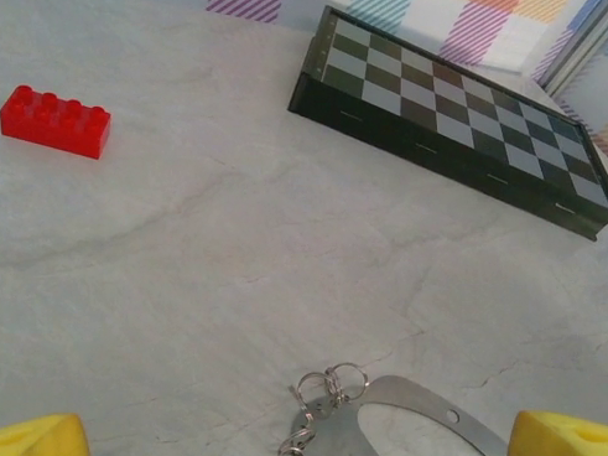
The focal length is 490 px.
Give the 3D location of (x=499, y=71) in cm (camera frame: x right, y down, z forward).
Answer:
(30.8, -24.6, 78.3)

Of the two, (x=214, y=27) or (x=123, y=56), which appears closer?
(x=123, y=56)

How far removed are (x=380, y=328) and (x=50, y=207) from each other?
228mm

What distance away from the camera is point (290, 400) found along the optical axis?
27.0 centimetres

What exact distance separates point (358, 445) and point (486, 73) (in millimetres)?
645

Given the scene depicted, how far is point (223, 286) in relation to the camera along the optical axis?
0.307m

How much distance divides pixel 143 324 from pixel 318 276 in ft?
0.415

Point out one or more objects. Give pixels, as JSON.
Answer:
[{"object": "keyring", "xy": [448, 421]}]

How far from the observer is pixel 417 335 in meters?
0.339

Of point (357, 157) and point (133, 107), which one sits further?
point (357, 157)

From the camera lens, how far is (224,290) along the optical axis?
1.002 ft

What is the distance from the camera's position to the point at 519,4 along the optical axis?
71.7 cm

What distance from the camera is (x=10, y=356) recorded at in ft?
0.759

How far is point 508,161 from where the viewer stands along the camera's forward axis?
480 mm

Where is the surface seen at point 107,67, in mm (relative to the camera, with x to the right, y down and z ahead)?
(-168, -137, 418)

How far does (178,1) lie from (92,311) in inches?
16.27

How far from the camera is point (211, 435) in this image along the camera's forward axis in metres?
0.241
